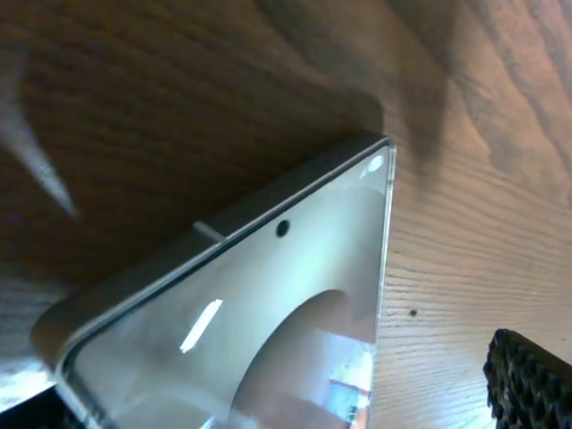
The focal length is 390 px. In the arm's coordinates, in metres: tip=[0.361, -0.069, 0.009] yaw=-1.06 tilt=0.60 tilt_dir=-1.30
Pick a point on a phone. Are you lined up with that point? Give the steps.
Phone: pixel (248, 322)
Spot straight below the gripper: (309, 326)
Offset right in the image ≈ -0.017 m
Offset up in the image ≈ 0.016 m
Image right, in the arm's axes = (cos(yaw), sin(yaw)) = (cos(-1.06), sin(-1.06)) = (0.489, -0.872)
Image up, in the arm's axes = (-sin(yaw), cos(yaw)) = (0.872, 0.489)
Move = offset right × image right + offset up × image up = -0.017 × (0.489, -0.872) + 0.016 × (0.872, 0.489) = (0.006, 0.023) m
Goal = tip + move = (0.361, -0.069) + (0.006, 0.023) = (0.367, -0.046) m
Length of the move = √(0.006² + 0.023²) = 0.024 m
Lined up (within 0.02 m)? 0.024 ≥ 0.02, so no
